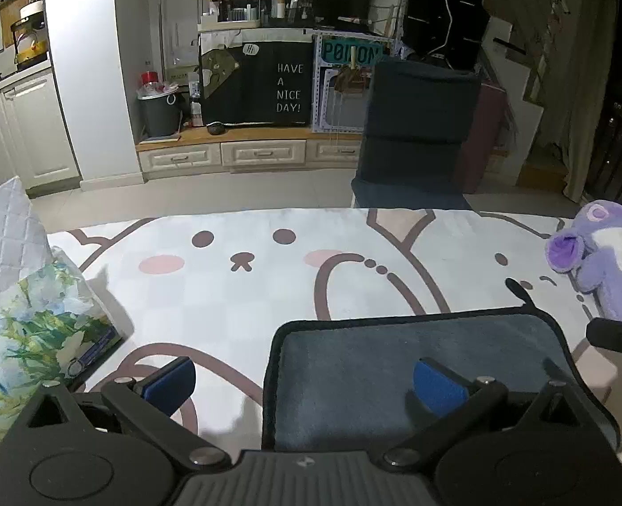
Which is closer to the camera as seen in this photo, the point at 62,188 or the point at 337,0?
the point at 337,0

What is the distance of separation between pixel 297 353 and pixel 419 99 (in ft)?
2.966

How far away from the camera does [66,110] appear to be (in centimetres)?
139.0

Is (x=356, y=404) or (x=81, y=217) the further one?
(x=81, y=217)

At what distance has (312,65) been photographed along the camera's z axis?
1.581m

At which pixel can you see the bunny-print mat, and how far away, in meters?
[261, 278], 0.307 meters

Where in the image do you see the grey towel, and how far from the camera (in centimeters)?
(365, 373), 23.2 centimeters

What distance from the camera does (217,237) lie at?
0.347 m

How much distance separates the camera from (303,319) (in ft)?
0.909

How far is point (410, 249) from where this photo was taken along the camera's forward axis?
0.353 metres

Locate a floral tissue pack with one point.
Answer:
(17, 340)

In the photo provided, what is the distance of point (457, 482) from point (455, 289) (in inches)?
11.59

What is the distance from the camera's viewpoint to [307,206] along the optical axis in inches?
66.55

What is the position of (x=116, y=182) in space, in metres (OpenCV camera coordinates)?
(-1.193, -0.459, 1.771)

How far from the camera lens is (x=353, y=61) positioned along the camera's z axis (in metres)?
1.532

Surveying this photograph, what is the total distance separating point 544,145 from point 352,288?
119.71 inches

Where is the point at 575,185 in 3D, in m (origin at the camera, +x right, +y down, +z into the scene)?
(2.211, -0.627, 2.093)

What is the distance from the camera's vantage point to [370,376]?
0.230m

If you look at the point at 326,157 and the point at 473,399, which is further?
the point at 326,157

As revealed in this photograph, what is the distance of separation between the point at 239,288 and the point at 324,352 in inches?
4.03
